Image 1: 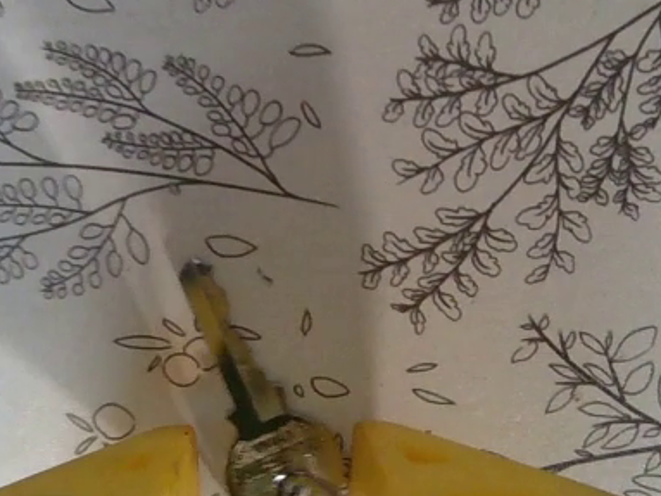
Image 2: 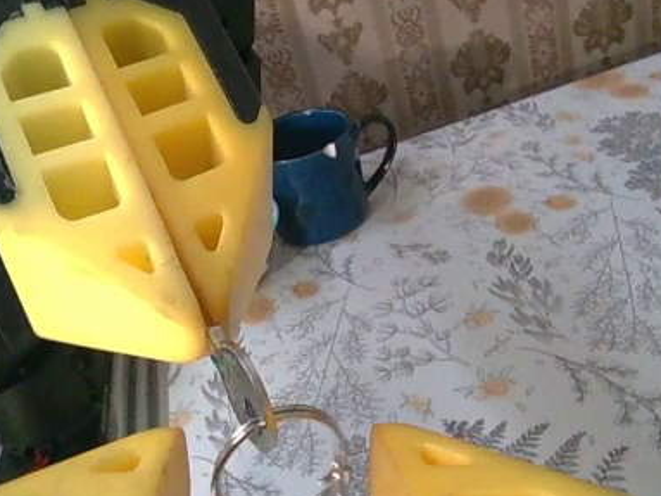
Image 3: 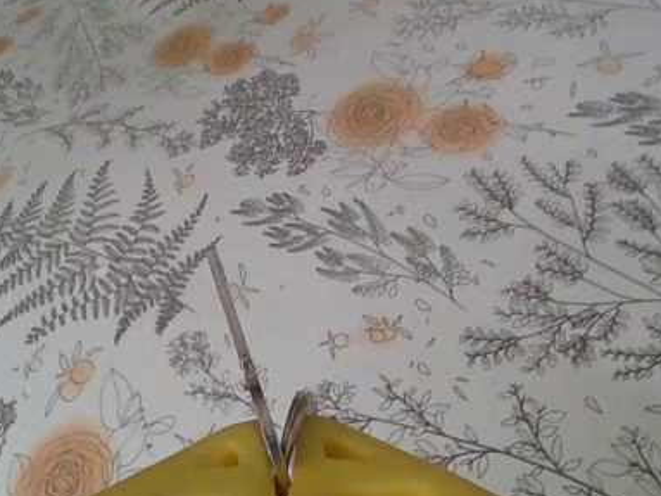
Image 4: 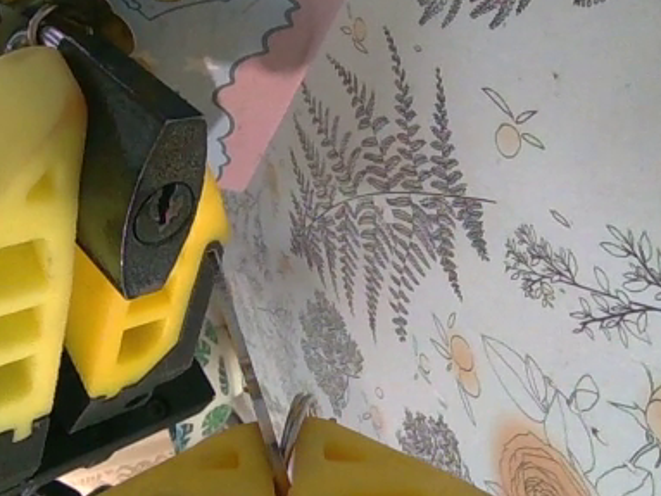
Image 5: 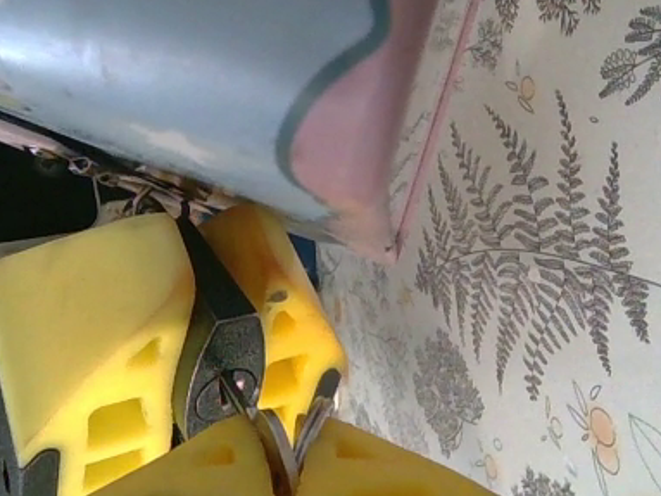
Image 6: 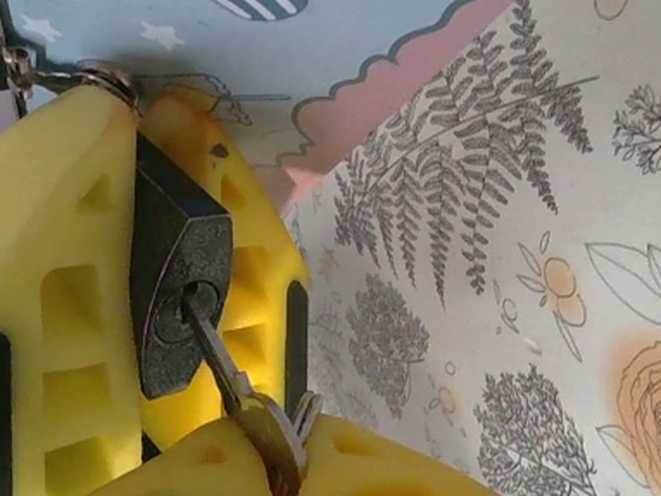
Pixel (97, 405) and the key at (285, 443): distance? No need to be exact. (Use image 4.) 0.07 metres
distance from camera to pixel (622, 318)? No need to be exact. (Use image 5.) 0.18 metres
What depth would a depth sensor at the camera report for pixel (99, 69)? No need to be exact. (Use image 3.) 0.40 metres
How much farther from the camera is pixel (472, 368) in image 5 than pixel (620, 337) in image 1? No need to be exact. 0.18 metres
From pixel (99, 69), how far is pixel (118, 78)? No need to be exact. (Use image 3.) 0.02 metres
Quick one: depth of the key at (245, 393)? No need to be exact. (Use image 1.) 0.09 metres
